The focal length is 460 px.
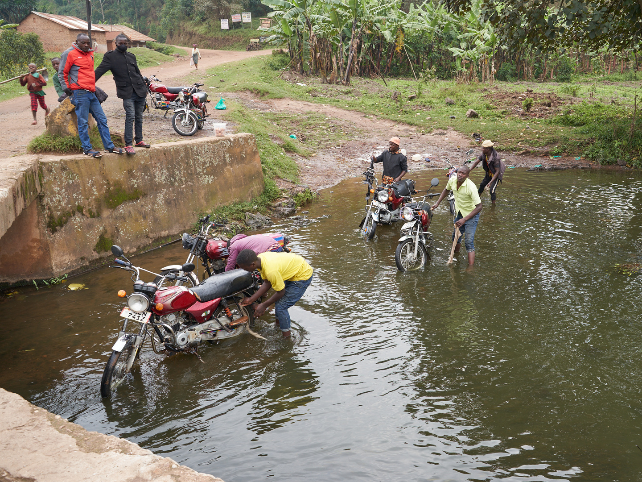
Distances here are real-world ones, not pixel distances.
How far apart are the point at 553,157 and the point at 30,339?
16.7 m

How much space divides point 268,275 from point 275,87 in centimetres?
2011

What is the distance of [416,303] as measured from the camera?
271 inches

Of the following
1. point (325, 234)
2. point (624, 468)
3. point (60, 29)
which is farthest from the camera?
point (60, 29)

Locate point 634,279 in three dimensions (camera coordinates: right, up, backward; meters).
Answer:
(4.96, -0.60, -7.25)

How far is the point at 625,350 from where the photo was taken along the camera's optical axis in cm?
539

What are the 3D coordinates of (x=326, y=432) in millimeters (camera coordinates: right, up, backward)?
(49, -1824, -4375)

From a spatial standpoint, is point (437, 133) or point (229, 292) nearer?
point (229, 292)

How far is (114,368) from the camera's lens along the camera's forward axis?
4875 mm

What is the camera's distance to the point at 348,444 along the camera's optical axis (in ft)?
13.8

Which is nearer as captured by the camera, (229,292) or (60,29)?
(229,292)

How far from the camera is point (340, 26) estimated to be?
25.3m

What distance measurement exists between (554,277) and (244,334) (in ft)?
16.5

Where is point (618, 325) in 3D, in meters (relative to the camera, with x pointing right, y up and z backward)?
(3.87, -1.09, -5.97)

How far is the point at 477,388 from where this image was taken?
4.88m

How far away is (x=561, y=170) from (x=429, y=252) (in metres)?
9.02

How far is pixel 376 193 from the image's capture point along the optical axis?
9383 millimetres

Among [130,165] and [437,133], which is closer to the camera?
[130,165]

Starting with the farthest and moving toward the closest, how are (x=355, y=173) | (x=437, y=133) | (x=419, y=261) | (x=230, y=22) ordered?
(x=230, y=22)
(x=437, y=133)
(x=355, y=173)
(x=419, y=261)

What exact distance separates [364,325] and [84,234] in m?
5.26

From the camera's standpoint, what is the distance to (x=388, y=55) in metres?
34.2

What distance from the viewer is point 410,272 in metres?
8.01

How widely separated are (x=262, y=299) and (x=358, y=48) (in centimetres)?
2978
